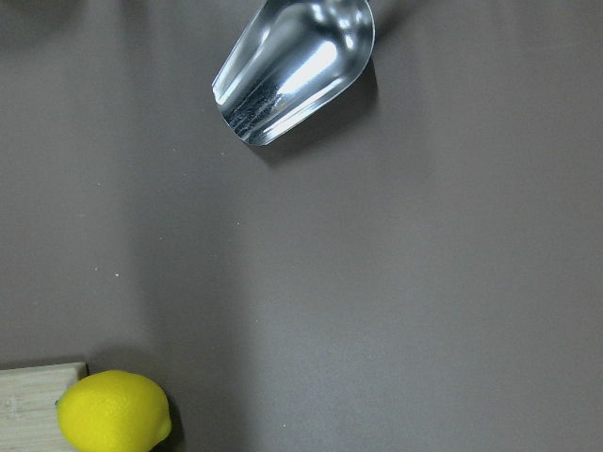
Query: How far does the camera sit from the metal scoop near column 293, row 66?
Result: 356 mm
Query: Depth of the lemon near column 112, row 411 from the viewer?
Result: 333 mm
Query: Point column 39, row 178 is less than 800 mm from camera, true?
Result: Yep
Query: Tell me how far into the scene point column 530, row 179 sits, measured from the camera.
Result: 371 mm
Query: How far away does point column 157, row 23 sit from the point where this was shot?
Result: 392 mm
Query: the camera and point column 378, row 266 less than 800 mm apart?
Result: Yep
